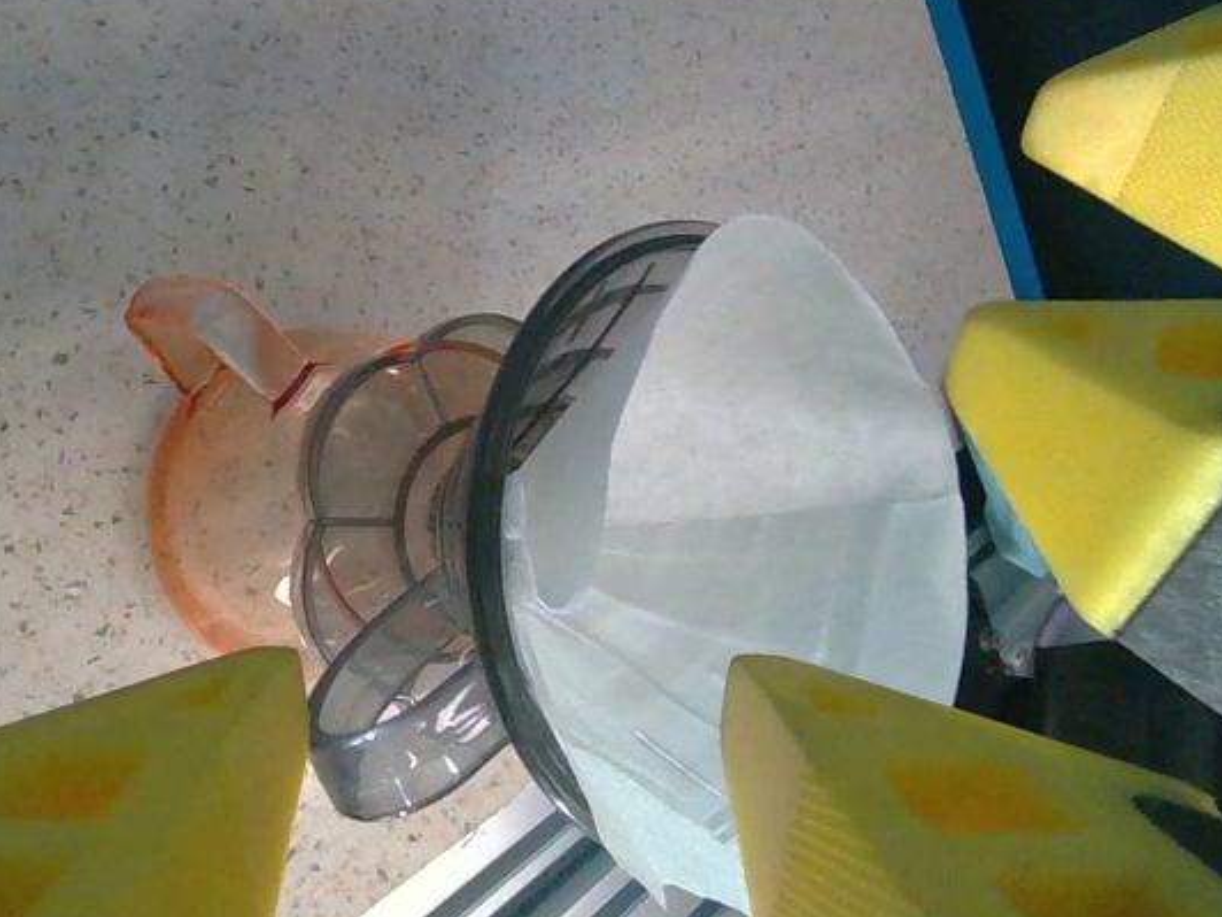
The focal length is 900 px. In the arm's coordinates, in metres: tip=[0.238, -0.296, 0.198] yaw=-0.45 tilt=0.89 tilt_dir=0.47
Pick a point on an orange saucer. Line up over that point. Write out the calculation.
Orange saucer: pixel (203, 522)
Where the gripper would land: (99, 603)
Error right in the picture ~ 0.026 m
Error up in the picture ~ 0.022 m
Picture right, in the arm's axes = (cos(yaw), sin(yaw)) = (cos(-0.45), sin(-0.45)) = (0.900, -0.435)
Picture up, in the arm's axes = (-sin(yaw), cos(yaw)) = (0.435, 0.900)
Move = error right * picture right + error up * picture up = 0.026 * (0.900, -0.435) + 0.022 * (0.435, 0.900) = (0.033, 0.008) m
Goal = tip + move = (0.238, -0.296) + (0.033, 0.008) = (0.271, -0.288) m
Distance to move = sqrt(0.033**2 + 0.008**2) = 0.034 m
Lined up before the move (within 0.02 m)? 0.034 >= 0.02, so no
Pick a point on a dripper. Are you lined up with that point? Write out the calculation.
Dripper: pixel (492, 511)
Where the gripper would land: (99, 603)
Error right in the picture ~ 0.015 m
Error up in the picture ~ 0.021 m
Picture right, in the arm's axes = (cos(yaw), sin(yaw)) = (cos(-0.45), sin(-0.45)) = (0.900, -0.435)
Picture up, in the arm's axes = (-sin(yaw), cos(yaw)) = (0.435, 0.900)
Move = error right * picture right + error up * picture up = 0.015 * (0.900, -0.435) + 0.021 * (0.435, 0.900) = (0.023, 0.012) m
Goal = tip + move = (0.238, -0.296) + (0.023, 0.012) = (0.261, -0.284) m
Distance to move = sqrt(0.023**2 + 0.012**2) = 0.026 m
Lined up (within 0.02 m)? 0.026 >= 0.02, so no
